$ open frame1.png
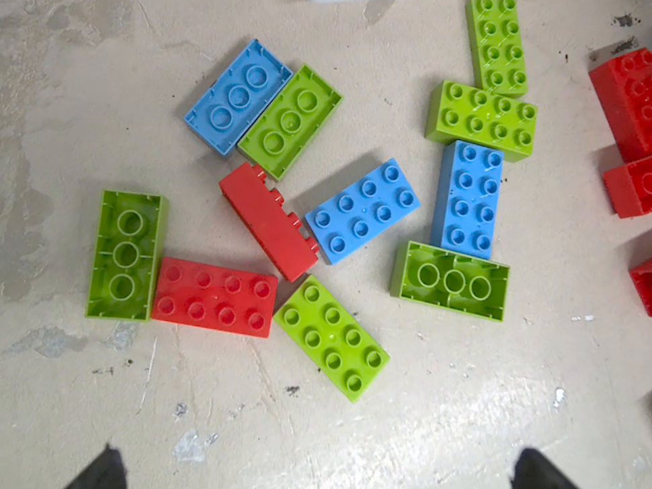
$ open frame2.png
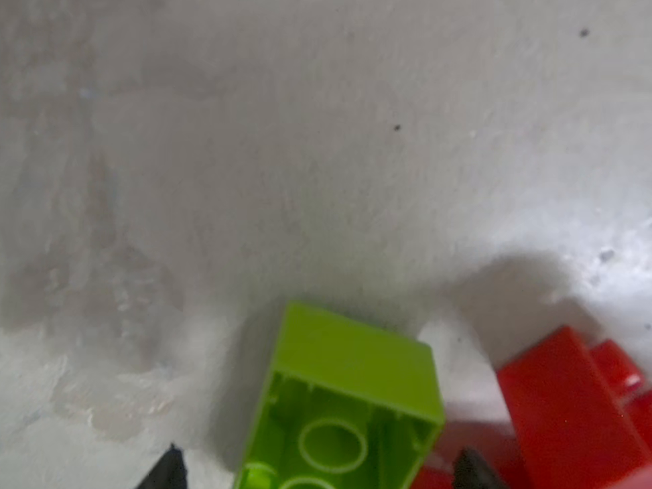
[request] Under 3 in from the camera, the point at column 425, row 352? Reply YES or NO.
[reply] NO.
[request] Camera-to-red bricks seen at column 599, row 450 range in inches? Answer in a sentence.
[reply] The photo places the red bricks seen at column 599, row 450 at a depth of 3.0 in.
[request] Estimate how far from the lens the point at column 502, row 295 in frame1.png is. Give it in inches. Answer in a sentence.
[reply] The depth of the point at column 502, row 295 in frame1.png is 10.6 in.
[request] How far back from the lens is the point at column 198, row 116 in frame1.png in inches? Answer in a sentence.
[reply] The distance between the lens and the point at column 198, row 116 in frame1.png is 10.3 in.
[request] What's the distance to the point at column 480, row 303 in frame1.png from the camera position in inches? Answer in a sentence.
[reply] The point at column 480, row 303 in frame1.png appears at a camera distance of 10.9 in.
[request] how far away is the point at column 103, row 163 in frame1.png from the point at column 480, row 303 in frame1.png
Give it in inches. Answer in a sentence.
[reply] The segment joining the point at column 480, row 303 in frame1.png and the point at column 103, row 163 in frame1.png has a length of 9.3 in.
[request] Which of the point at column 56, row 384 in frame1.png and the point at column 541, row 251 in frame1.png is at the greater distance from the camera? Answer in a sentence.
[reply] Of the point at column 56, row 384 in frame1.png and the point at column 541, row 251 in frame1.png, the more remote from the camera is the point at column 541, row 251 in frame1.png.
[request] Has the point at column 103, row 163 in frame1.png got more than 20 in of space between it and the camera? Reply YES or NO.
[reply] NO.
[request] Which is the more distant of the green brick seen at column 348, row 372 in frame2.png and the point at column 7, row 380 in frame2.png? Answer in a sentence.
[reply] Between the green brick seen at column 348, row 372 in frame2.png and the point at column 7, row 380 in frame2.png, the more distant from the lens is the point at column 7, row 380 in frame2.png.
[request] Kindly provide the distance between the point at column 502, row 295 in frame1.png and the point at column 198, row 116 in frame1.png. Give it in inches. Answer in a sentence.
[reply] Taking depth into account, the point at column 502, row 295 in frame1.png and the point at column 198, row 116 in frame1.png are 8.1 in apart.
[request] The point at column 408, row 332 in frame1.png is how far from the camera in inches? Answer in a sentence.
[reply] The estimated depth of the point at column 408, row 332 in frame1.png from the camera is 11.1 in.
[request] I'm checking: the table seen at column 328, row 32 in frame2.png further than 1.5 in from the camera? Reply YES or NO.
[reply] YES.
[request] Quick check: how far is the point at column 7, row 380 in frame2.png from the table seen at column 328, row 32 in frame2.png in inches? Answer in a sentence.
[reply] The Euclidean distance from the point at column 7, row 380 in frame2.png to the table seen at column 328, row 32 in frame2.png measures 4.6 in.
